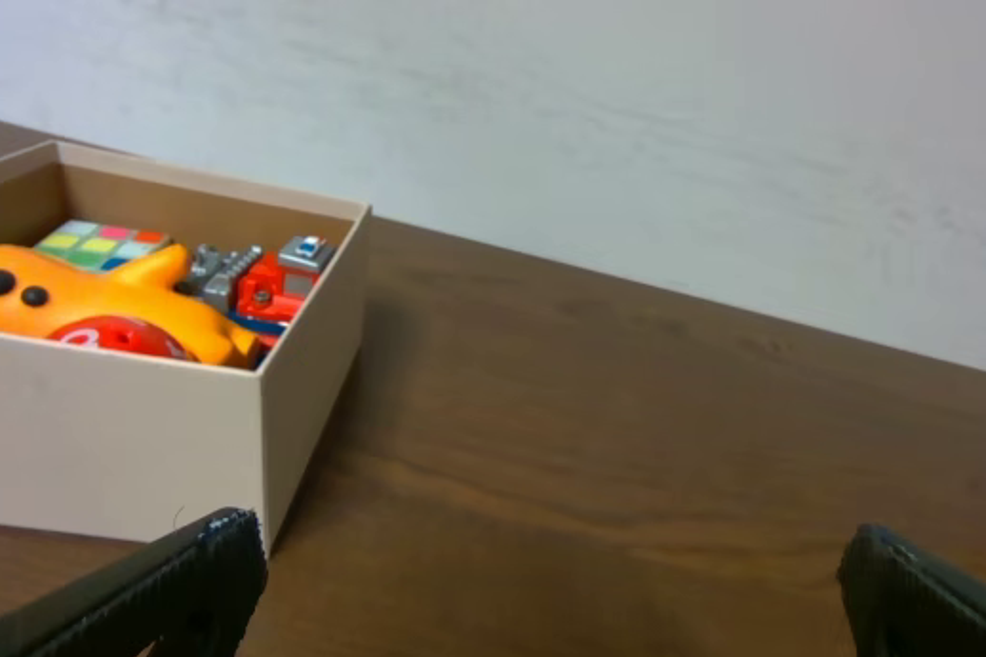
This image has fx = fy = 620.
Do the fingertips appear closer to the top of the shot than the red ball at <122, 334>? no
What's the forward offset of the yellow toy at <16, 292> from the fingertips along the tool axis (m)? 0.180 m
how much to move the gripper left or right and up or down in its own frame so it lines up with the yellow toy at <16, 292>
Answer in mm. 235 mm to the left; 22 mm down
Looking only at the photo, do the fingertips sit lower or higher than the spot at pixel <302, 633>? higher
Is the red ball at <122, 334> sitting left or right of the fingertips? left
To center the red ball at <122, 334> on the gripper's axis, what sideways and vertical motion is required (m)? 0.178 m to the left; 0.033 m down
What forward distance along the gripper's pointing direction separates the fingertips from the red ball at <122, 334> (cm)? 16.0 cm
